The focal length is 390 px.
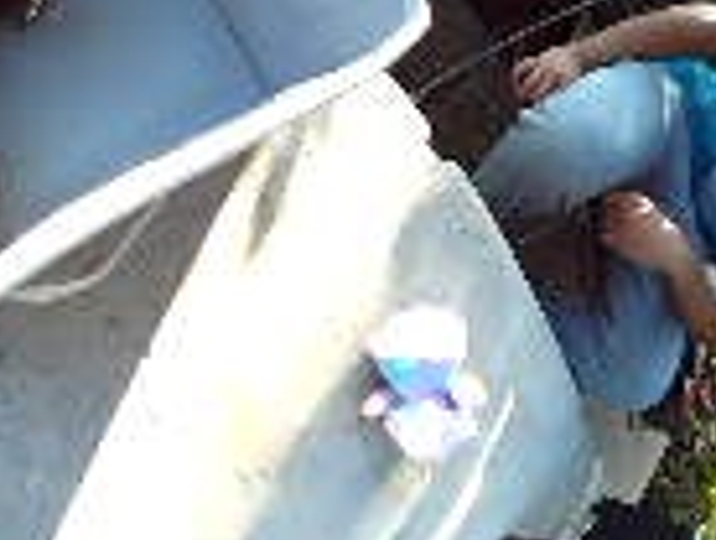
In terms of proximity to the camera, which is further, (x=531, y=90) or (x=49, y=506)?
(x=531, y=90)

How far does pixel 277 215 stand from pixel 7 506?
32.6 cm

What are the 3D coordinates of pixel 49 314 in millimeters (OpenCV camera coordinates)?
(-200, 26, 202)

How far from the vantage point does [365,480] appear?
388 mm

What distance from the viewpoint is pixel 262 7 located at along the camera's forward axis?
0.713 ft

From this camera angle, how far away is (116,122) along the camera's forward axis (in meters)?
0.212

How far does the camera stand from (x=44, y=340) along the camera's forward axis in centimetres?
20.0

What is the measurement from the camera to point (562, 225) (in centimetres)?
134.8

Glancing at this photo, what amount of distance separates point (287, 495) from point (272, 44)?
0.376 m

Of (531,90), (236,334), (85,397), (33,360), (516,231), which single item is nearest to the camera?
(33,360)

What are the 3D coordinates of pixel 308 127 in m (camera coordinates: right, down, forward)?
(-0.035, -0.115, 0.309)

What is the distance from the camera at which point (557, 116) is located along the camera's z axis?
0.521 meters

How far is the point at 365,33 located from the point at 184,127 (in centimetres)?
13.4

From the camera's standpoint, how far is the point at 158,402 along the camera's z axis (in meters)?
0.254

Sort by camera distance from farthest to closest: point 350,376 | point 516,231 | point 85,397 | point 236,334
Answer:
point 516,231
point 350,376
point 236,334
point 85,397

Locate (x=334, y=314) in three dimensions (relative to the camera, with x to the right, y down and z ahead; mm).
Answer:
(-19, 38, 338)

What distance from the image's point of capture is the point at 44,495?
20.5cm

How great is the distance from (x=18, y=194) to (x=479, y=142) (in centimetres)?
125.5

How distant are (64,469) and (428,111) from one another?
1.156 meters

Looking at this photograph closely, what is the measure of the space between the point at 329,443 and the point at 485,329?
0.231 meters

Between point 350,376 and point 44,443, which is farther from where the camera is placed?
point 350,376

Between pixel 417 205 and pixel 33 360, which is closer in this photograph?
pixel 33 360

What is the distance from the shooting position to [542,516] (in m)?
0.702
